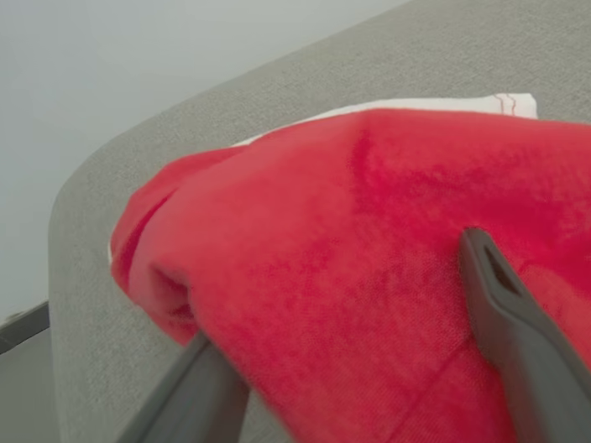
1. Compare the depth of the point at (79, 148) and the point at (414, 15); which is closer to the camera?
The point at (414, 15) is nearer the lens.
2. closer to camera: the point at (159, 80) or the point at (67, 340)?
It looks like the point at (67, 340) is nearer.
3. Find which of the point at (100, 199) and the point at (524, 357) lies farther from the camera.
It would be the point at (100, 199).
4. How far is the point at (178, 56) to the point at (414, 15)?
Around 37.3 cm, point to point.
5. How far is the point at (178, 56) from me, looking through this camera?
Around 61.0 cm.
